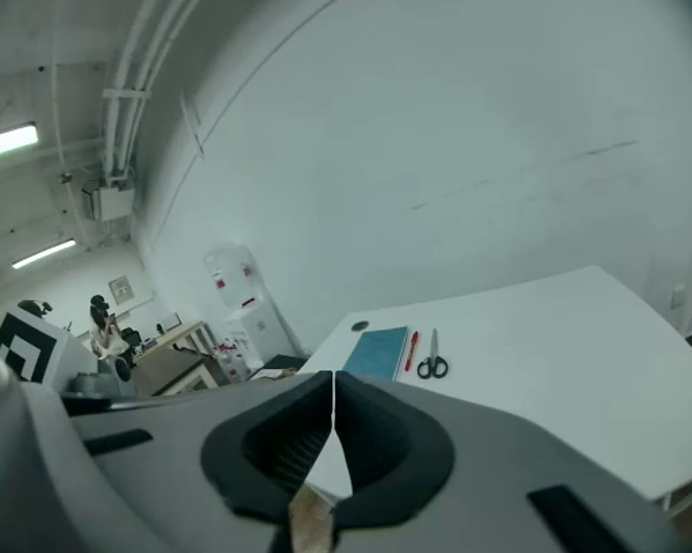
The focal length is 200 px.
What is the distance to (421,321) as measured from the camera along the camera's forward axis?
61.3 cm

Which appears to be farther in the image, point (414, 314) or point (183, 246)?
point (183, 246)

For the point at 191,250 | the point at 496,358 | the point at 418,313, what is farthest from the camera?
the point at 191,250

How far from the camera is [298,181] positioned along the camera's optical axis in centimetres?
98.6

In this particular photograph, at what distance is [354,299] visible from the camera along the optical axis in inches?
43.53

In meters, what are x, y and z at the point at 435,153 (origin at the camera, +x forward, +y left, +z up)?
(0.672, -0.346, 0.462)

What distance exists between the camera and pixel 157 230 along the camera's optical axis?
228.9cm

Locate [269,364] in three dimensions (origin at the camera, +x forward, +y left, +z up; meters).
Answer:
(1.318, 0.530, -0.622)

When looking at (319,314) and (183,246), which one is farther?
(183,246)

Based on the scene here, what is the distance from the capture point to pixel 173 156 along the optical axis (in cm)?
145.1

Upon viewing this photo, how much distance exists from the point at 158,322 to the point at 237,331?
130.29 inches

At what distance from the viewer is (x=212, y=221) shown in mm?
1483

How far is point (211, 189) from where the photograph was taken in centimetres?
134.4

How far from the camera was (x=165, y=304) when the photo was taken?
357.9 centimetres

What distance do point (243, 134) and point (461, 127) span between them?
117.9cm

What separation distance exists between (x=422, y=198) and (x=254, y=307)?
124.8 cm

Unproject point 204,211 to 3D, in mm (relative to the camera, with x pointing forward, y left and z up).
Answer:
(1490, 1220, 561)

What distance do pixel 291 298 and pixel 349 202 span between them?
0.77 meters

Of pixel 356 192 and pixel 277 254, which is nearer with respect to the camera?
pixel 356 192

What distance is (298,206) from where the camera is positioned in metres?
1.05

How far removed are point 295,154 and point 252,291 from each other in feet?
3.25

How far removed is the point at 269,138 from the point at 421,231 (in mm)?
944

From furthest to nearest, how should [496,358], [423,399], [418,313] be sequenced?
1. [418,313]
2. [496,358]
3. [423,399]
